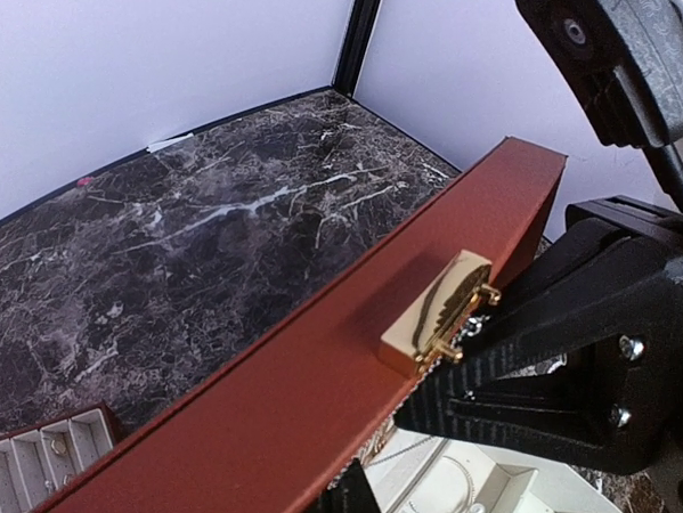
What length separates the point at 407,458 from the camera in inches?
8.36

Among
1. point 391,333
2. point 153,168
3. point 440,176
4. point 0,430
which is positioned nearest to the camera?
point 391,333

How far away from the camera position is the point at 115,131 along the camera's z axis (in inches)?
15.12

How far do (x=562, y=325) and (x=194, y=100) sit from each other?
1.608 ft

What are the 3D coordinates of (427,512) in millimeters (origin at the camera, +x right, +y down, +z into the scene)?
(64, 184, 237)

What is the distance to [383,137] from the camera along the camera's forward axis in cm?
53.4

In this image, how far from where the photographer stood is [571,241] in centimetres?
10.1

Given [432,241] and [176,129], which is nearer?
[432,241]

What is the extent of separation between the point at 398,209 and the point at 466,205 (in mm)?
332

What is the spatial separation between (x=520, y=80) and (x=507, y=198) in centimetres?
46.5

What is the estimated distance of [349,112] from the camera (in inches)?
22.10

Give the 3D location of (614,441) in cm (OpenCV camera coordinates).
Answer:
(7.4, 4.9, 8.0)

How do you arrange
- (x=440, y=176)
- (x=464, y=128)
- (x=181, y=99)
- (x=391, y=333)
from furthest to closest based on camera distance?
(x=464, y=128) > (x=440, y=176) > (x=181, y=99) > (x=391, y=333)

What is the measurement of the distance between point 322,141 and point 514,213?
41.4cm

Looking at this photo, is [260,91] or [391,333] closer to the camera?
[391,333]

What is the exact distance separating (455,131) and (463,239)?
545 mm

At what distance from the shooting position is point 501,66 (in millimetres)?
480

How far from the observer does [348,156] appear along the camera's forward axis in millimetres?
484

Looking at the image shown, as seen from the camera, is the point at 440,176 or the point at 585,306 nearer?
the point at 585,306

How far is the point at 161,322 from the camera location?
28.8 cm

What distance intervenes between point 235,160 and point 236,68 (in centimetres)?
14.4

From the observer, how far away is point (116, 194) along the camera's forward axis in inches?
14.13

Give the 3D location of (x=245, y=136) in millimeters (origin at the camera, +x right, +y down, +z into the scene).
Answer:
(-120, -152, 467)
